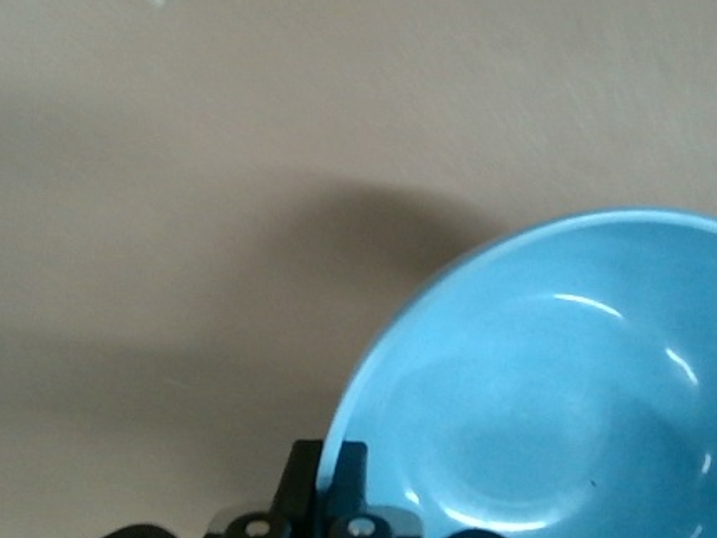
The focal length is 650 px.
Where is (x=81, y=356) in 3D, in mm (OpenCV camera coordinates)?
(-91, 29, 214)

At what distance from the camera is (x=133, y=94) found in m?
0.197

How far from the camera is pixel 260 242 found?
213 millimetres

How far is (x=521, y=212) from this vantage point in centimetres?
22.2

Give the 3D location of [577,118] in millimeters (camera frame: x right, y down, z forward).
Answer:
(74, -51, 217)

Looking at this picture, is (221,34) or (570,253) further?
(221,34)

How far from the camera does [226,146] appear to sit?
0.204 metres

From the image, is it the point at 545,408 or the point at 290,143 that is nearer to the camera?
the point at 545,408

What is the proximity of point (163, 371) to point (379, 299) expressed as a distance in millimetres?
76

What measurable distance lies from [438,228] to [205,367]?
9.1 centimetres

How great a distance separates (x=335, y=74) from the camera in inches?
8.02

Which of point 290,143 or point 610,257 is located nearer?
point 610,257

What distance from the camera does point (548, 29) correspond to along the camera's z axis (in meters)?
0.209

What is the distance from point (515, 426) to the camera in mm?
185

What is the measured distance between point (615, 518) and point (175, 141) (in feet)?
0.565

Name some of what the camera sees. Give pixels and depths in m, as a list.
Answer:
- blue bowl (630,423): 0.184 m

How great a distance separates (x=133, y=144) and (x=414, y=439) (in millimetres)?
123

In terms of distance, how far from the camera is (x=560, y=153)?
219mm
